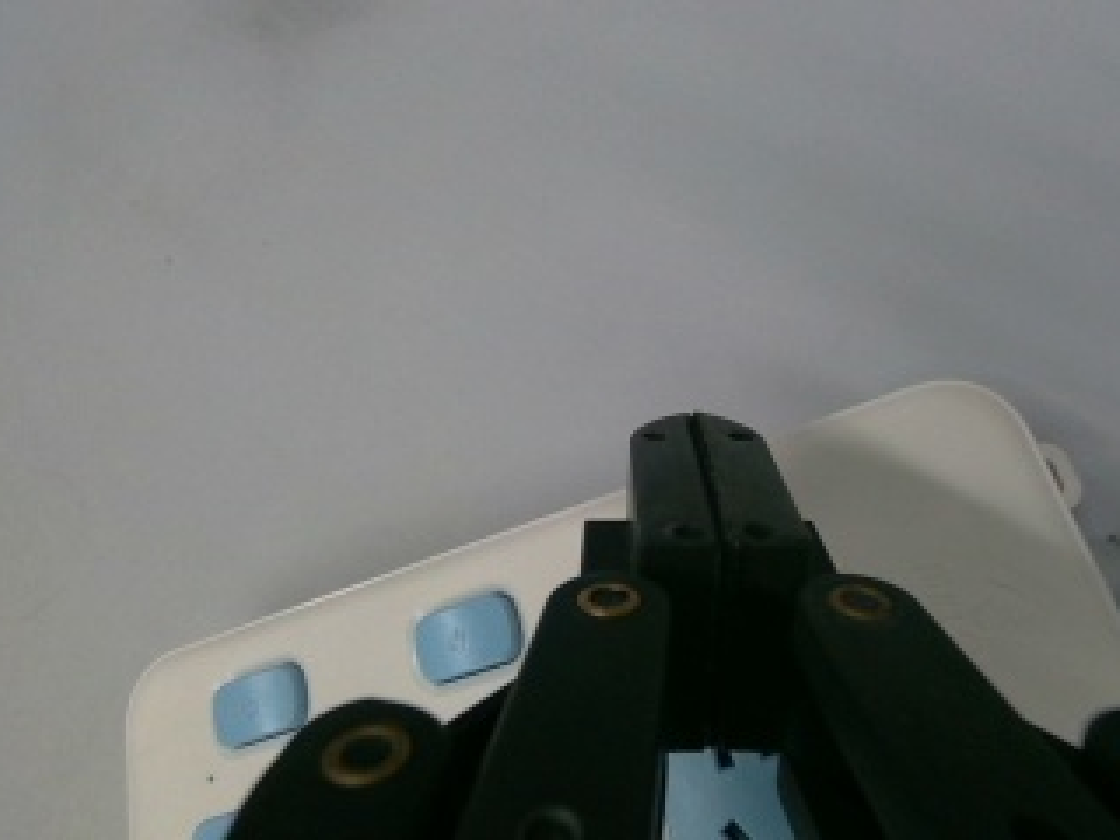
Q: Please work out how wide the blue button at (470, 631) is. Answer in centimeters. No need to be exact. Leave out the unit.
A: 1
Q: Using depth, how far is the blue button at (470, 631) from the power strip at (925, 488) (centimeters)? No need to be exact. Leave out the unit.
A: 7
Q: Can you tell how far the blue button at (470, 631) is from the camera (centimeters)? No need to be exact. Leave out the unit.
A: 12
